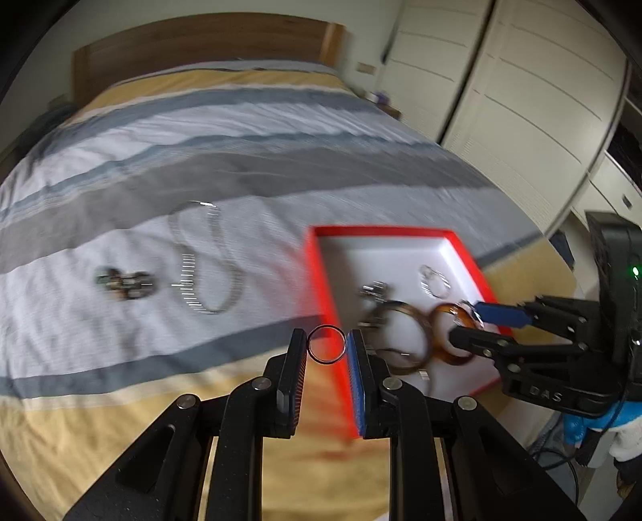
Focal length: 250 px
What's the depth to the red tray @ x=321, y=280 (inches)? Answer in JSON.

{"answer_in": 8.4}

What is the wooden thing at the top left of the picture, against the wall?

A bed headboard

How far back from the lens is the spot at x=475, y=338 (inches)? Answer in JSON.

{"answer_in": 5.8}

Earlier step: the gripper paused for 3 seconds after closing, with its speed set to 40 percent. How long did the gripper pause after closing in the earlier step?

3 seconds

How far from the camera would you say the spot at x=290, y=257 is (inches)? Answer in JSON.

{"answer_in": 10.3}

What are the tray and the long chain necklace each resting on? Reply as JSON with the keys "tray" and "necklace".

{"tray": "bed", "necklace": "bed"}

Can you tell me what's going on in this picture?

A black gripper holds a ring above a striped bed where jewelry lies on the bedspread and in a red-rimmed tray, with another robot arm at the right.

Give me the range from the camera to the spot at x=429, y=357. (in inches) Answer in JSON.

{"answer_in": 8.6}

